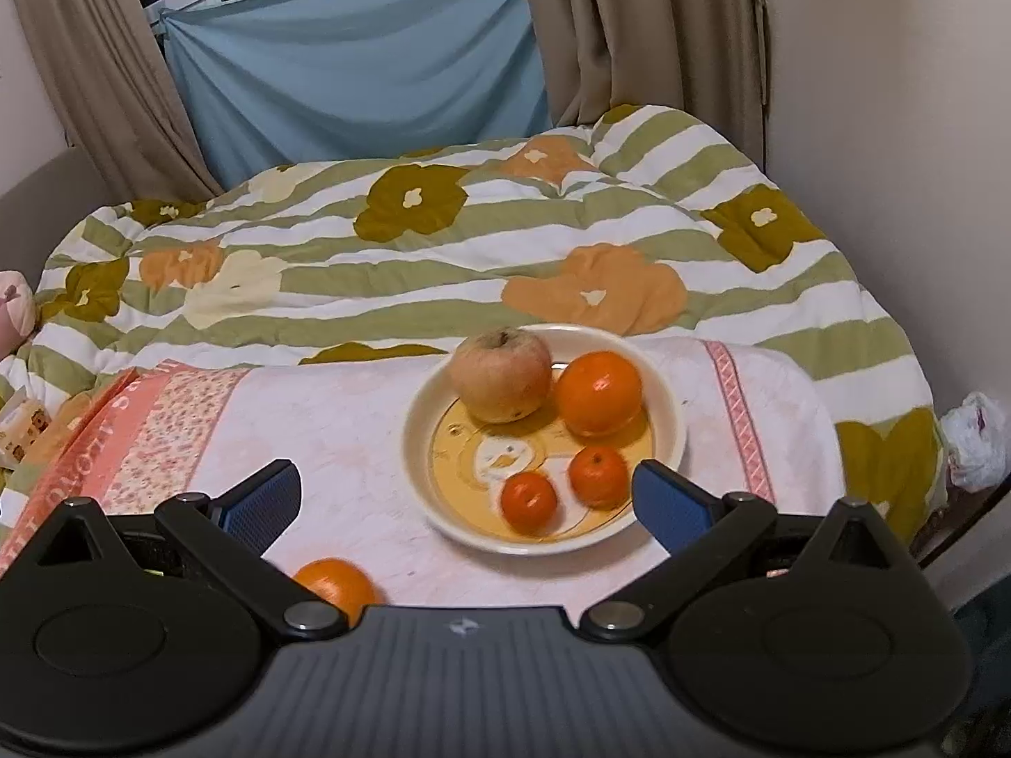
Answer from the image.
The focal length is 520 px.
- If a lid made to fit the apple were put over the small red tomato near (529, 502), would it be too small?
[1] yes
[2] no
- [2]
- If the image were displayed upside down on a monitor, which of the small red tomato near (529, 502) or the apple would a viewer see further up the screen?
[1] the apple
[2] the small red tomato
- [2]
- Is a small cleared corner of the counter enough for the apple if it's enough for the small red tomato near (529, 502)?
[1] yes
[2] no
- [2]
- A horizontal line sweeps up the photo from the bottom edge. Which of the small red tomato near (529, 502) or the apple does it touch first?
[1] the apple
[2] the small red tomato
- [2]
